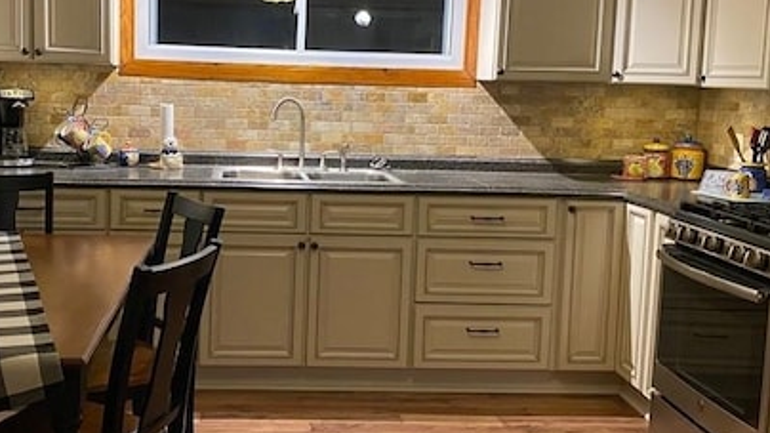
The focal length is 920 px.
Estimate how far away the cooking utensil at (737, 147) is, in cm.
404.5
